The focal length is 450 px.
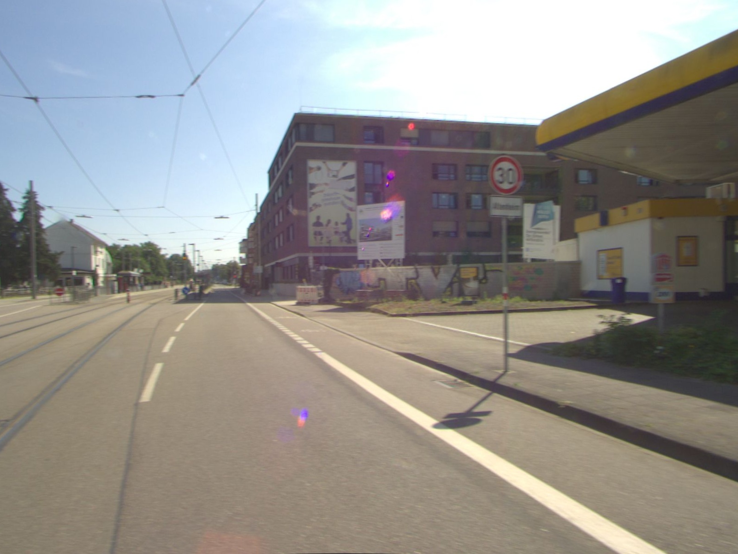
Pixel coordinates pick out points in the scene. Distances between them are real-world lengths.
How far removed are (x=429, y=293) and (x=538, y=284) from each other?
566 centimetres

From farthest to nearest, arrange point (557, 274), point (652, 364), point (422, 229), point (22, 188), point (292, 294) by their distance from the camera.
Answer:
point (22, 188) > point (422, 229) > point (292, 294) > point (557, 274) > point (652, 364)

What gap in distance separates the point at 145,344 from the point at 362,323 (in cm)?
804

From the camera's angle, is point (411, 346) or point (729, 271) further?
point (729, 271)

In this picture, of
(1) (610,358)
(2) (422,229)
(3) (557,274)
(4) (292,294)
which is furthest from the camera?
(2) (422,229)

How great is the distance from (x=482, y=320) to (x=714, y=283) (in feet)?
27.8

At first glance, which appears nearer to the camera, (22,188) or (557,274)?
(557,274)

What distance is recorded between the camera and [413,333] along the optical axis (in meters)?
13.4

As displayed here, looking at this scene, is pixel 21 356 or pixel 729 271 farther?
pixel 729 271

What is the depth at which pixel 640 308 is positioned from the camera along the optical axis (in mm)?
16268

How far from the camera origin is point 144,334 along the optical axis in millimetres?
13095

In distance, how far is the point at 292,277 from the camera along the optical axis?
50.2m

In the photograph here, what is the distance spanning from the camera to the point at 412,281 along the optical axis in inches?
1013

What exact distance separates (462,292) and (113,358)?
14.5m

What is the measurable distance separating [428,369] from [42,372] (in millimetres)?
6877

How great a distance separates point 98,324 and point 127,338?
572 centimetres

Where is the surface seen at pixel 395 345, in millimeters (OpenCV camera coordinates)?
(641, 1642, 11367)

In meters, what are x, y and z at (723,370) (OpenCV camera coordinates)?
(4.92, 1.26, 6.61)

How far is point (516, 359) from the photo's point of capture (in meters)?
8.81

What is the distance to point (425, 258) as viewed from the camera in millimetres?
47941

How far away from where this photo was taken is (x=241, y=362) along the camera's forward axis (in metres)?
8.71

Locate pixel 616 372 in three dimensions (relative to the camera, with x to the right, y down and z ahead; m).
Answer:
(3.95, 1.47, 7.48)

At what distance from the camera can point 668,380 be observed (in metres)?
6.88
